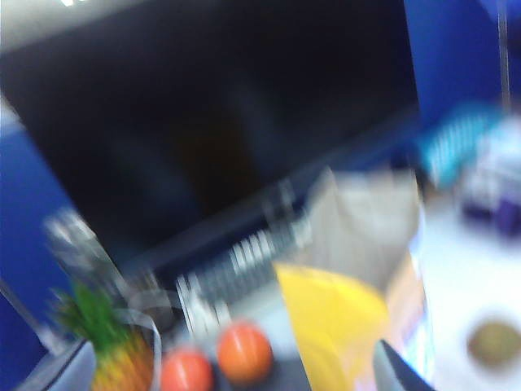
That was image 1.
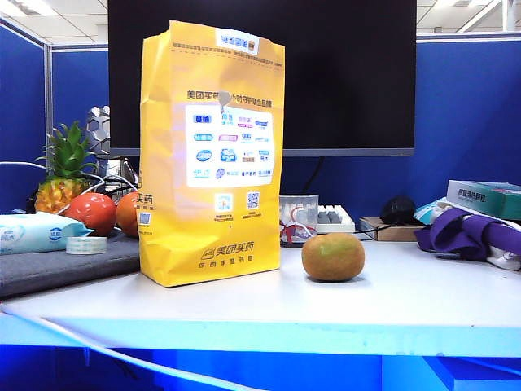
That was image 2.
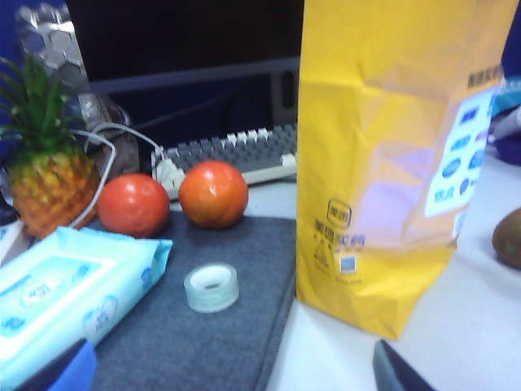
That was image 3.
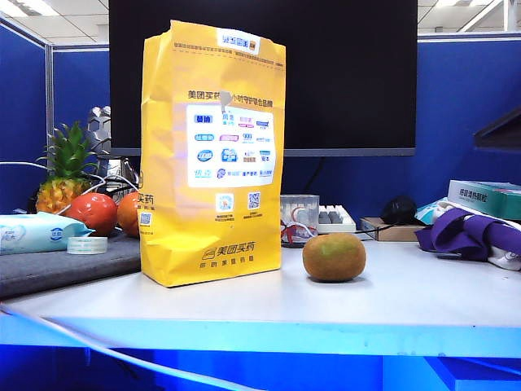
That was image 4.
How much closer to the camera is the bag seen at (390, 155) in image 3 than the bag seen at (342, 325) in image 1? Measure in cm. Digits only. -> 7.9
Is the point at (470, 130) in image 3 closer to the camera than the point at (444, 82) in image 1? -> yes
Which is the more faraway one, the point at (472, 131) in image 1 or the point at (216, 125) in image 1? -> point at (472, 131) in image 1
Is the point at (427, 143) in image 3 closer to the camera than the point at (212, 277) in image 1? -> yes
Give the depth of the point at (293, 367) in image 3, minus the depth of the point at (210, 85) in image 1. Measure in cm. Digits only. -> -26.5
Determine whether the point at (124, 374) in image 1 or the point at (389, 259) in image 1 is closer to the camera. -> point at (389, 259) in image 1
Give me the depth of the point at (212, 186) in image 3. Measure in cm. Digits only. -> 40.0
